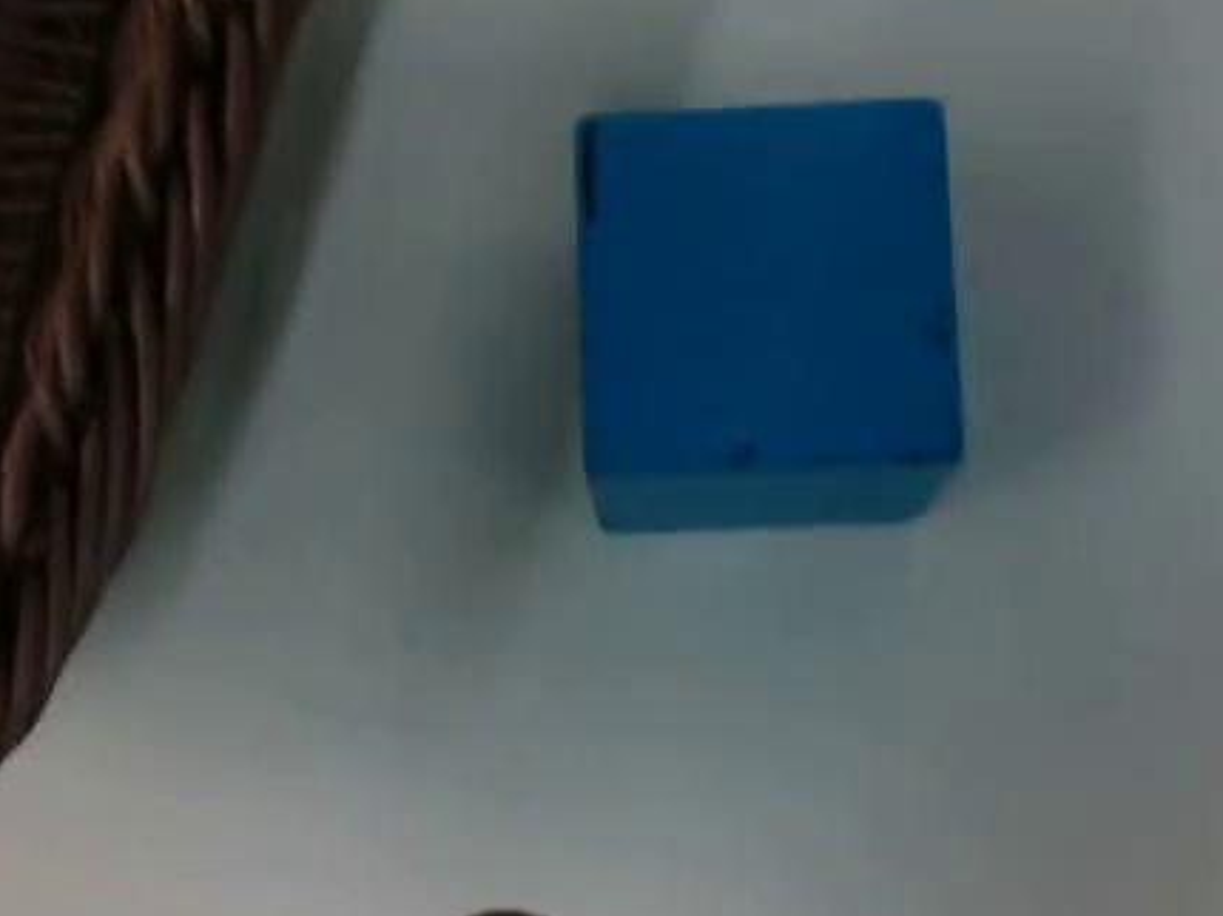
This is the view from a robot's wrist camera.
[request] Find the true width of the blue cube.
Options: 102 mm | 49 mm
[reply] 49 mm
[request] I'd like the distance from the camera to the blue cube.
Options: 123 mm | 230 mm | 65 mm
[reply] 230 mm
